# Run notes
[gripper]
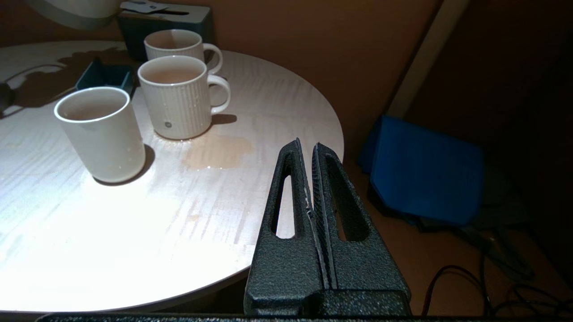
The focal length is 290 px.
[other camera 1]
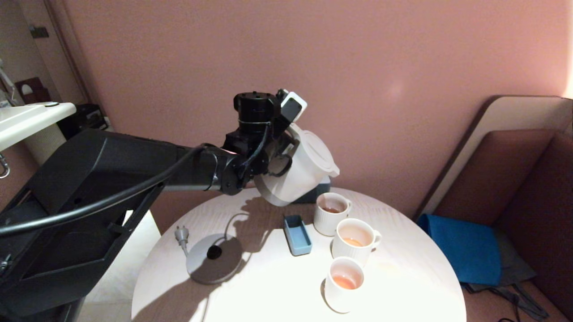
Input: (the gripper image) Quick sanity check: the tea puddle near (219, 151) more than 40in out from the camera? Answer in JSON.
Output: {"estimate": false}
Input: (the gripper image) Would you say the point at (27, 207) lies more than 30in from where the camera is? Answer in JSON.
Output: {"estimate": false}
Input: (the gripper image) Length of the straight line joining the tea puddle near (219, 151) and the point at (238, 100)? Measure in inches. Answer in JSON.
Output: {"estimate_in": 5.8}
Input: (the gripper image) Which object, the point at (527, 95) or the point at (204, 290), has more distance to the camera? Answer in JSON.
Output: {"estimate": "point at (527, 95)"}
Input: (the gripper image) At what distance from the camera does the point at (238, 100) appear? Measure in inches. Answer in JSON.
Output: {"estimate_in": 21.1}
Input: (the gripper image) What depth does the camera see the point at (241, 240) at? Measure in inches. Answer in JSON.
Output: {"estimate_in": 12.5}
